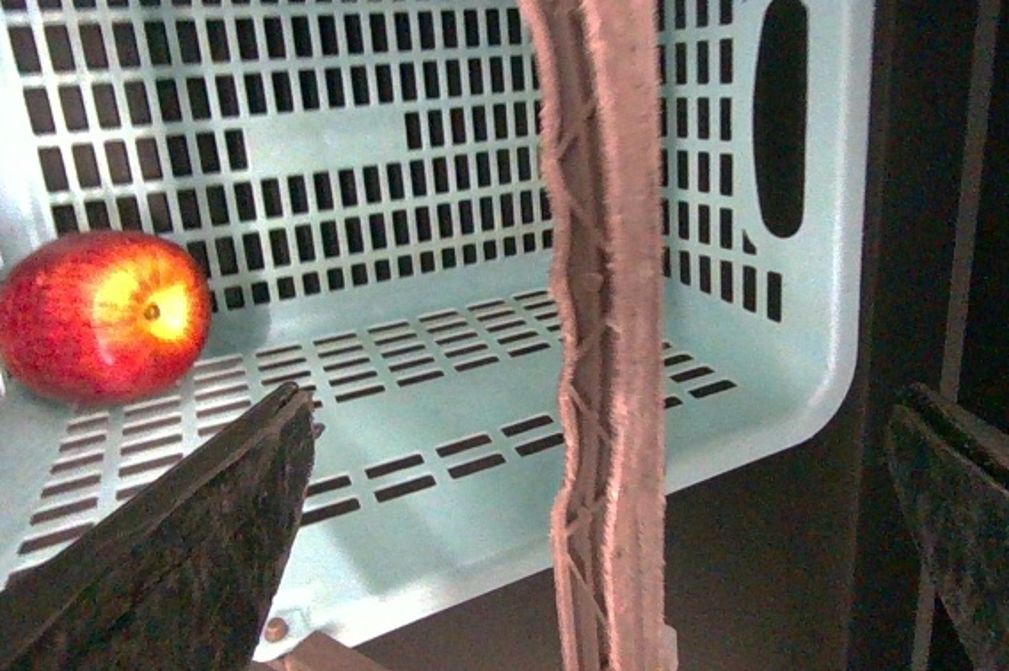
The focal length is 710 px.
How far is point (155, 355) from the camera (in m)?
0.295
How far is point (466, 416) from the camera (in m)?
0.318
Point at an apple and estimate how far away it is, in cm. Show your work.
Location: (100, 313)
Endpoints: (101, 231), (101, 403)
Size in pixels = 403 - 231 = 172 px
Physical size ≈ 7.1 cm
Depth = focal length × physical size / size in pixels = 710 × 7.1 / 172 = 29.3 cm
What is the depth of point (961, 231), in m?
0.558
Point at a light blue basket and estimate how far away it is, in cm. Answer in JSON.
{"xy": [411, 36], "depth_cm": 38.3}
